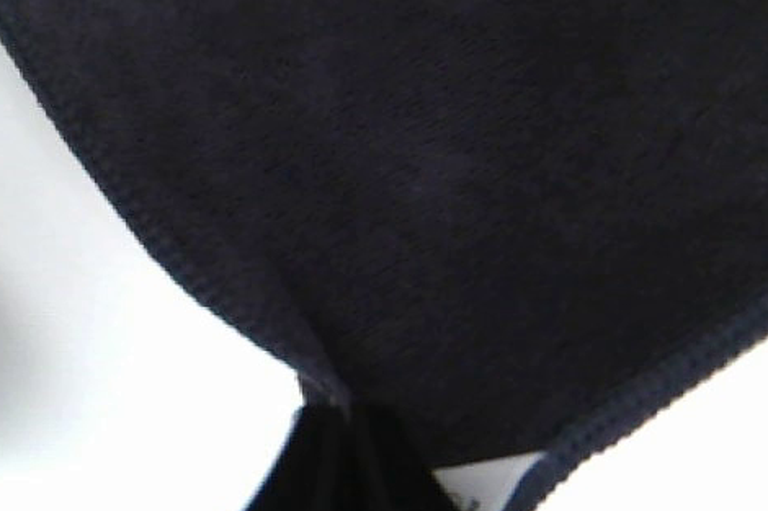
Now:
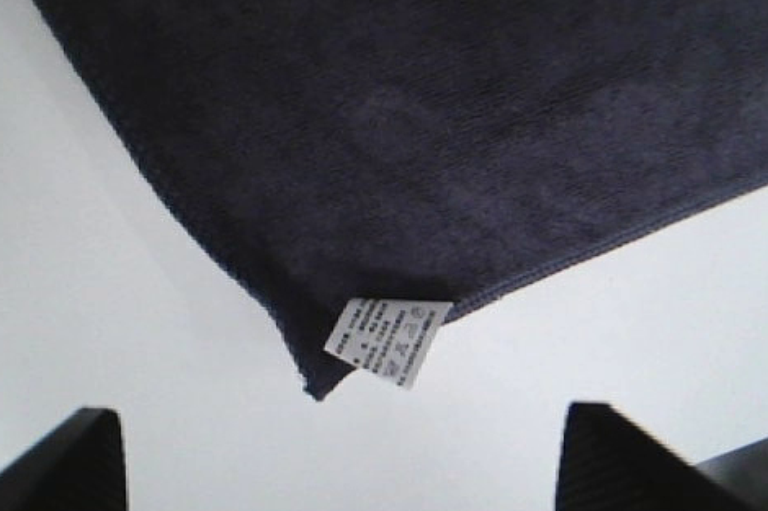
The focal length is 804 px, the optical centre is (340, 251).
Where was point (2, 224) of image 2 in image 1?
[124, 399]
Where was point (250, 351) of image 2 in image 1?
hidden
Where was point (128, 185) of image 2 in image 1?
[236, 355]
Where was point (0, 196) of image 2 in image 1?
[122, 375]
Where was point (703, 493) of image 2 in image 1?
on the gripper
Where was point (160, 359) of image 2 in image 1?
hidden
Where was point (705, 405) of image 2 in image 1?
out of view
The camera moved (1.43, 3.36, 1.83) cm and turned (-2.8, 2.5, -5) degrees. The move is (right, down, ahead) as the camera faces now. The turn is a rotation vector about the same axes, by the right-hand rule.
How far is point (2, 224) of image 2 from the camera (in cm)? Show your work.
Same point in image 1: (124, 399)
Lens distortion: small
Corrected for the turn = (124, 399) rotated by (2.8, -2.5, 5) degrees = (77, 339)
Disparity in y = 339 − 224 = 115 px
Pixels from centre = 339 − 251 = 88 px
Depth = (focal length × move down − pixels from centre × move ahead) / disparity = (804 × 3.36 − 88 × 1.83) / 115 = (2701.44 − 161.04) / 115 = 2540.4 / 115 = 22.1 cm
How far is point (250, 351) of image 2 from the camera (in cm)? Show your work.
Same point in image 1: hidden, so can't triangulate
Depth ≈ 24.3 cm
